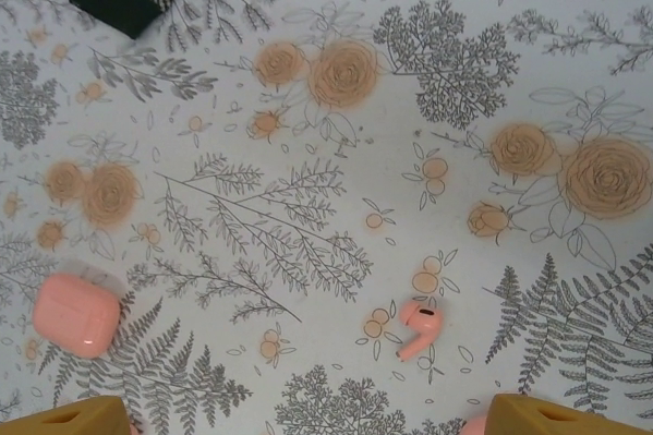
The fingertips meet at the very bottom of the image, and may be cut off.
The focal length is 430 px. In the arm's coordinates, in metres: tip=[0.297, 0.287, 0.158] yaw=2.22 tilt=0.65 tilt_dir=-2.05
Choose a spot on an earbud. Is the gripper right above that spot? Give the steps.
Earbud: pixel (421, 318)
Going straight down, the gripper lands at: (390, 354)
Offset right in the picture ≈ 0.017 m
Offset up in the picture ≈ 0.019 m
Picture right, in the arm's axes = (cos(yaw), sin(yaw)) = (cos(2.22), sin(2.22)) = (-0.605, 0.797)
Picture up, in the arm's axes = (-sin(yaw), cos(yaw)) = (-0.797, -0.605)
Move = offset right · picture right + offset up · picture up = 0.017 · (-0.605, 0.797) + 0.019 · (-0.797, -0.605) = (-0.025, 0.002) m
New position = tip + move = (0.297, 0.287) + (-0.025, 0.002) = (0.272, 0.289) m
Distance to move = √((-0.025)² + 0.002²) = 0.025 m
Lined up (within 0.02 m)? 0.025 ≥ 0.02, so no
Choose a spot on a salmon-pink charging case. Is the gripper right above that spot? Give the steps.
Salmon-pink charging case: pixel (75, 313)
Going straight down, the gripper lands at: (390, 354)
Offset right in the picture ≈ -0.190 m
Offset up in the picture ≈ 0.022 m
Picture right, in the arm's axes = (cos(yaw), sin(yaw)) = (cos(2.22), sin(2.22)) = (-0.605, 0.797)
Picture up, in the arm's axes = (-sin(yaw), cos(yaw)) = (-0.797, -0.605)
Move = offset right · picture right + offset up · picture up = -0.190 · (-0.605, 0.797) + 0.022 · (-0.797, -0.605) = (0.097, -0.165) m
New position = tip + move = (0.297, 0.287) + (0.097, -0.165) = (0.394, 0.122) m
Distance to move = √(0.097² + (-0.165)²) = 0.191 m
Lined up (within 0.02 m)? 0.191 ≥ 0.02, so no
